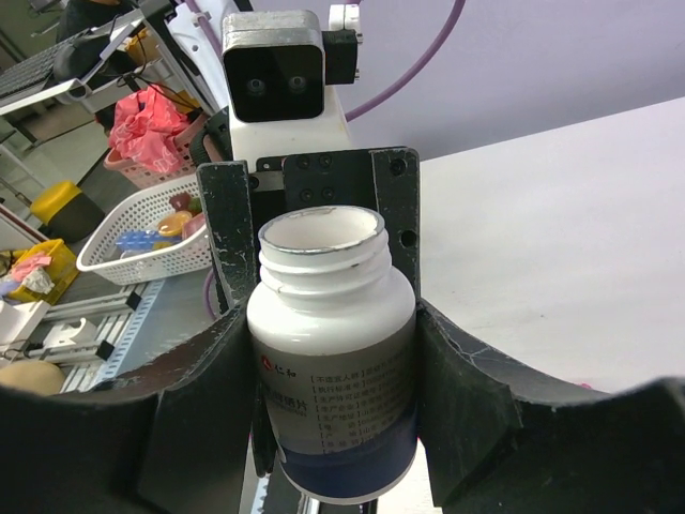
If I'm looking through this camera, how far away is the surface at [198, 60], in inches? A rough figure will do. 14in
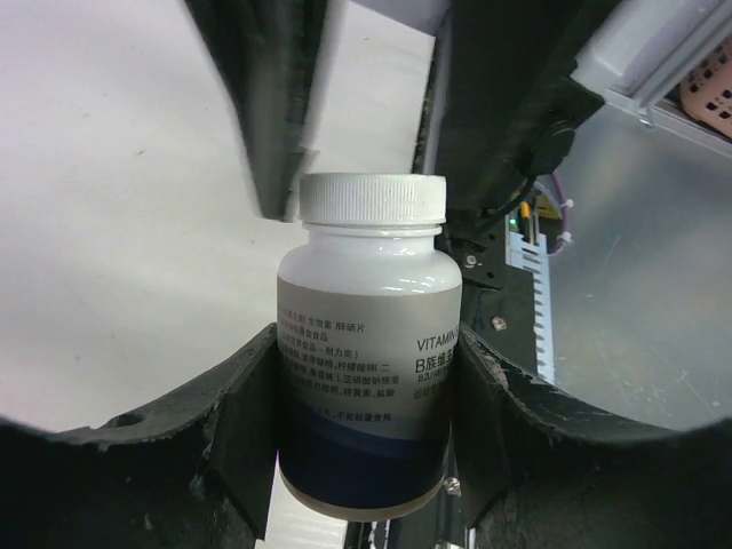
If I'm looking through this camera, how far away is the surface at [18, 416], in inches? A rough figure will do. 9in
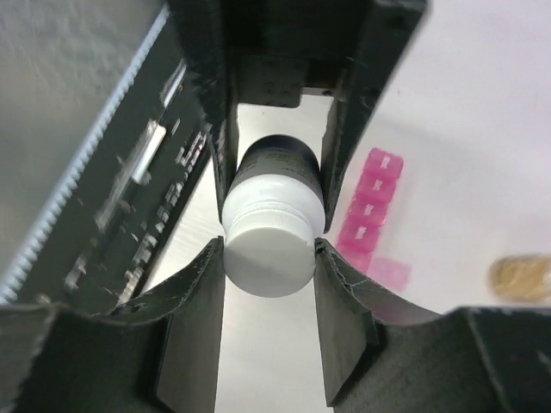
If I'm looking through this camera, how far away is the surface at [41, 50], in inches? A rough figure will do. 16in
